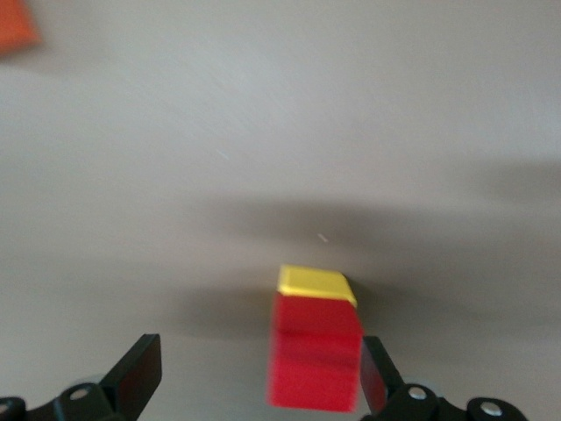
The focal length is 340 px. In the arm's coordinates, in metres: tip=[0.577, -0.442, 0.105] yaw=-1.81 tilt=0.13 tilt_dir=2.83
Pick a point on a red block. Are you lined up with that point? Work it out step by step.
Red block: at (316, 338)
Where the gripper would land: (271, 261)
Gap right in the image: about 0.028 m
Gap up in the image: about -0.009 m
Image right, in the arm's axes = (cos(yaw), sin(yaw)) = (cos(-1.81), sin(-1.81)) = (-0.237, -0.972)
Image up, in the arm's axes = (-sin(yaw), cos(yaw)) = (0.972, -0.237)
Move = gap right * image right + gap up * image up = 0.028 * (-0.237, -0.972) + (-0.009) * (0.972, -0.237) = (-0.015, -0.025) m
Goal = tip + move = (0.577, -0.442) + (-0.015, -0.025) = (0.562, -0.467) m
Distance to move = sqrt((-0.015)^2 + (-0.025)^2) = 0.029 m
Lined up (within 0.02 m)? 0.029 >= 0.02, so no
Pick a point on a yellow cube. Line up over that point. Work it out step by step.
Yellow cube: at (301, 281)
Where the gripper would land: (271, 261)
Gap right in the image: about 0.023 m
Gap up in the image: about -0.005 m
Image right, in the arm's axes = (cos(yaw), sin(yaw)) = (cos(-1.81), sin(-1.81)) = (-0.237, -0.972)
Image up, in the arm's axes = (-sin(yaw), cos(yaw)) = (0.972, -0.237)
Move = gap right * image right + gap up * image up = 0.023 * (-0.237, -0.972) + (-0.005) * (0.972, -0.237) = (-0.010, -0.021) m
Goal = tip + move = (0.577, -0.442) + (-0.010, -0.021) = (0.567, -0.463) m
Distance to move = sqrt((-0.010)^2 + (-0.021)^2) = 0.023 m
Already lined up (within 0.02 m)? 0.023 >= 0.02, so no
